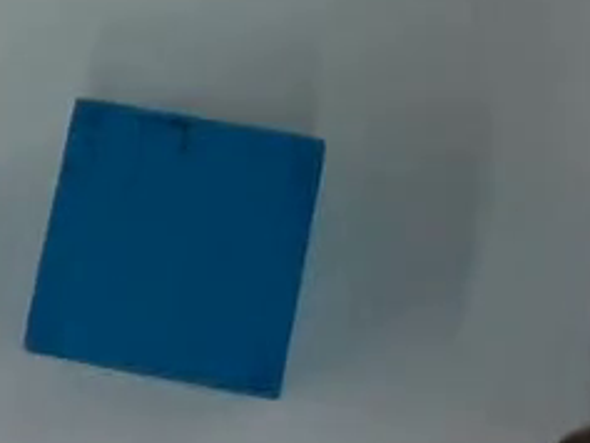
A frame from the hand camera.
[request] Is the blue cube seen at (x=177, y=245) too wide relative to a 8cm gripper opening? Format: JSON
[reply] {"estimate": false}
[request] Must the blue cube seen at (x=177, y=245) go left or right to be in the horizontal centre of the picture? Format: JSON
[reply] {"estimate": "right"}
